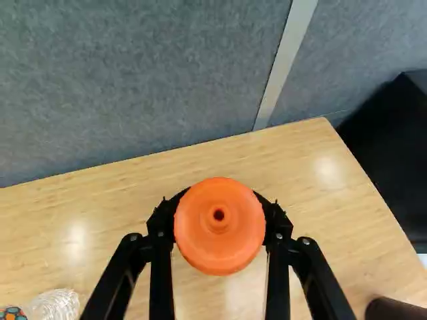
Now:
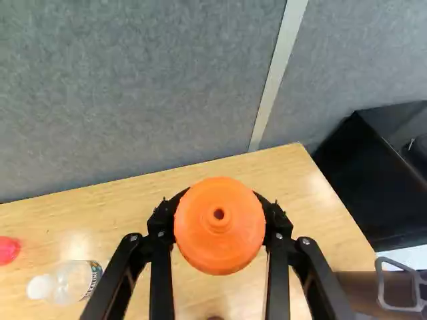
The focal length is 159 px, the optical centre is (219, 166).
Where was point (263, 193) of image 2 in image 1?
[277, 187]
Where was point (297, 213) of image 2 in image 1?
[325, 215]
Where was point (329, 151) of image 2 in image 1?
[356, 129]
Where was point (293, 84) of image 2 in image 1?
[333, 15]
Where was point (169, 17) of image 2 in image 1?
out of view
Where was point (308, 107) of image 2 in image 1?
[344, 62]
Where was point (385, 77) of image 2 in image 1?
out of view
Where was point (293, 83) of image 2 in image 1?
[332, 12]
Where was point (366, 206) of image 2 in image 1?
[402, 198]
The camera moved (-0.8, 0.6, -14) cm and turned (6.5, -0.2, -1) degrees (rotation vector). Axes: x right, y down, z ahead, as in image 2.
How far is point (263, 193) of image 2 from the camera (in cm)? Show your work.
In image 1: (277, 187)
Lens distortion: small
With the camera's turn undone = (277, 187) rotated by (-6.5, 0.2, 1) degrees = (278, 207)
Disparity in x = 278 − 263 = 15 px
Pixels from centre = 278 − 219 = 59 px
Depth = (focal length × move right − pixels from centre × move ahead) / disparity = (159 × (-0.8) − 59 × (-14)) / 15 = (-127.2 − (-826)) / 15 = 698.8 / 15 = 46.6 cm
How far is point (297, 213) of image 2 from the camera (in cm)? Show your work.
In image 1: (325, 215)
Lens distortion: small
With the camera's turn undone = (325, 215) rotated by (-6.5, 0.2, 1) degrees = (329, 238)
Disparity in x = 329 − 297 = 32 px
Pixels from centre = 329 − 219 = 110 px
Depth = (focal length × move right − pixels from centre × move ahead) / disparity = (159 × (-0.8) − 110 × (-14)) / 32 = (-127.2 − (-1540)) / 32 = 1412.8 / 32 = 44.1 cm
